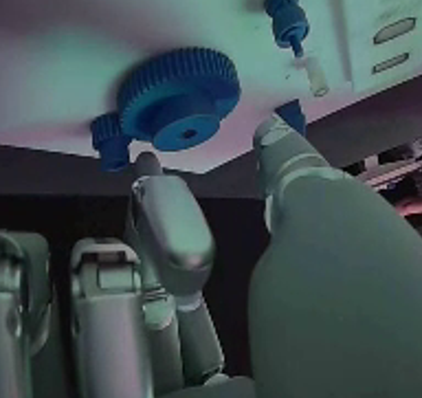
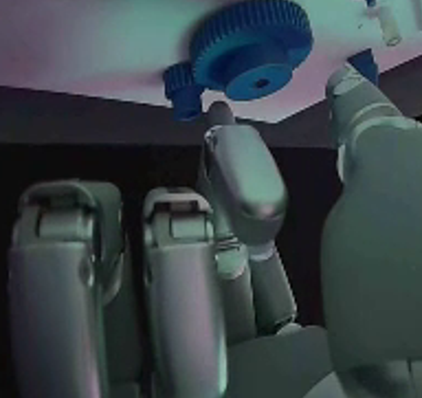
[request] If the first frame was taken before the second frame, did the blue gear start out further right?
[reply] no
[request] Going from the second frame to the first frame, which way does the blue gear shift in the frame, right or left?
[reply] left
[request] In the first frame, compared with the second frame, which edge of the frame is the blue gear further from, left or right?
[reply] right
